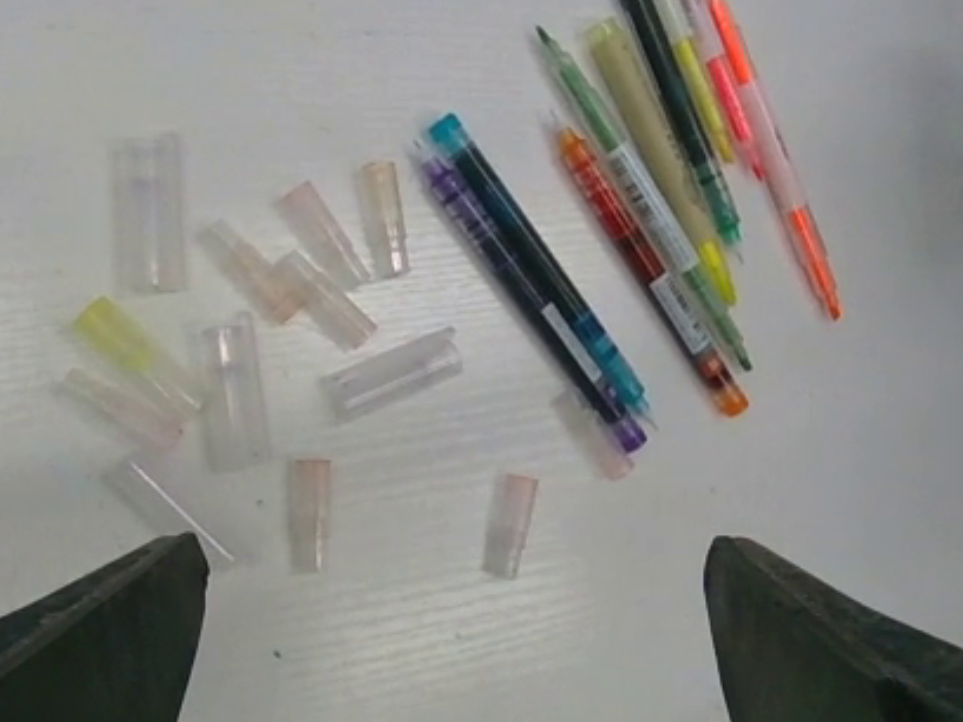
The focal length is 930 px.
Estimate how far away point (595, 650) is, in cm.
31.3
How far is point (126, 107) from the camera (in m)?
0.247
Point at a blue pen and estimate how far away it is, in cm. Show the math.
Location: (461, 152)
Edge pixels: (438, 120), (646, 415)
Apparent span = sqrt((646 - 438)^2 + (415 - 120)^2) = 361 px
Physical span: about 11.6 cm
Depth = focal length * physical span / apparent span = 930 * 11.6 / 361 = 29.9 cm
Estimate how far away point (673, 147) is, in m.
0.309
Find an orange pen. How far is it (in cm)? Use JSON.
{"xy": [784, 187], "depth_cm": 33.3}
